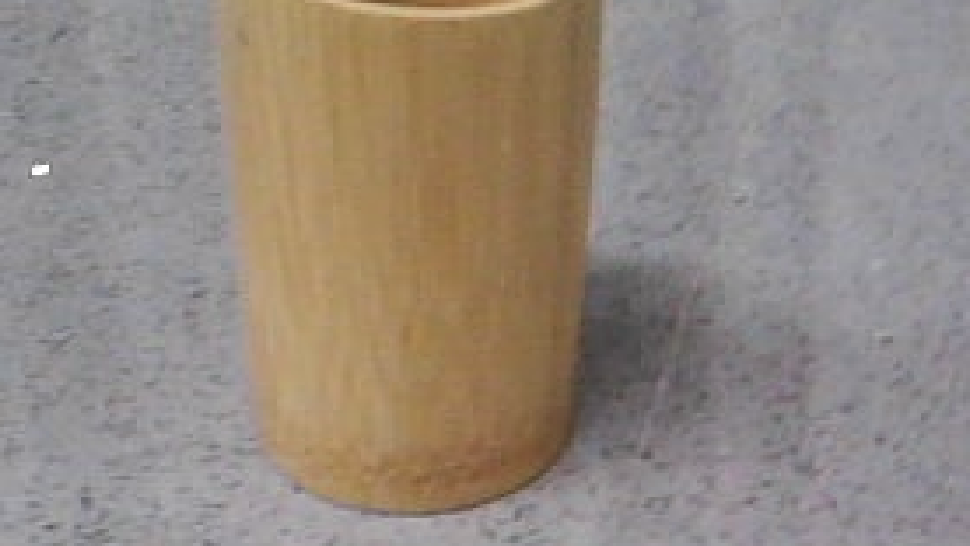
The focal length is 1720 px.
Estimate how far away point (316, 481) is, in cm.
40.0
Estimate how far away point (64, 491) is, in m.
0.396
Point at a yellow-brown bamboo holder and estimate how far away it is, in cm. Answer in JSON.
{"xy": [393, 141], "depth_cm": 33.7}
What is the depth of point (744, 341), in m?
0.471
